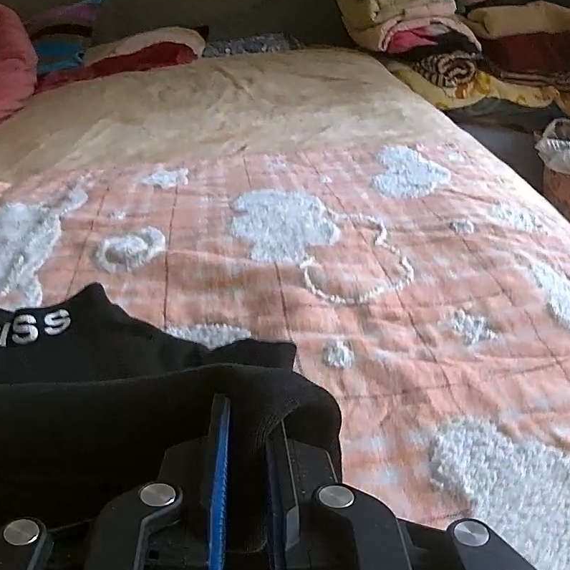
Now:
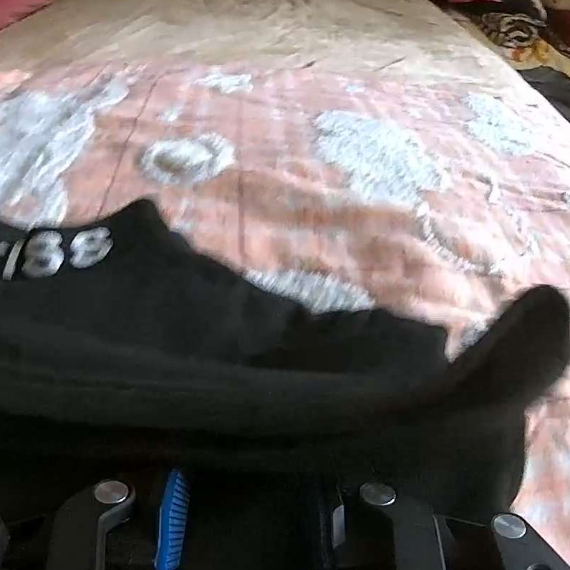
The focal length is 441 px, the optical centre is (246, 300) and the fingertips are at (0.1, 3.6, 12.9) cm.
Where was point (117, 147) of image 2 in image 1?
[78, 246]
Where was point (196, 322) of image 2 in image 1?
[126, 363]
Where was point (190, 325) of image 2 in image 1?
[121, 365]
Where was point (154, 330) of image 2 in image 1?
[98, 370]
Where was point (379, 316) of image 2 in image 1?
[243, 344]
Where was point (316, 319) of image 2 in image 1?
[206, 353]
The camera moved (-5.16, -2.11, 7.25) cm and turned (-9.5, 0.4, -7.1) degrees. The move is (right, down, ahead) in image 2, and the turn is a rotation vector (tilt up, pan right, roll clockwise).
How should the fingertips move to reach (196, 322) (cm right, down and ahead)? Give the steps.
In image 1: (126, 363)
Lens distortion: too large to triangulate
Estimated depth ≈ 16.6 cm
Right of the camera = (x − centre x) × depth / focal length = (196 − 246) × 16.6 / 441 = -1.9 cm
Down from the camera = (y − centre y) × depth / focal length = (322 − 300) × 16.6 / 441 = 0.8 cm
From the fingertips = (right, down, depth) − fingertips = (-1.9, 0.8, 16.6) − (0.1, 3.6, 12.9) = (-2.0, -2.8, 3.7) cm
Between the fingers? no
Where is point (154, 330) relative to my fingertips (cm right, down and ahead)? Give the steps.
In image 1: (98, 370)
Lens distortion: too large to triangulate
Estimated depth ≈ 16.3 cm
Right of the camera = (x − centre x) × depth / focal length = (154 − 246) × 16.3 / 441 = -3.4 cm
Down from the camera = (y − centre y) × depth / focal length = (330 − 300) × 16.3 / 441 = 1.1 cm
From the fingertips = (right, down, depth) − fingertips = (-3.4, 1.1, 16.3) − (0.1, 3.6, 12.9) = (-3.5, -2.5, 3.4) cm
Between the fingers? no
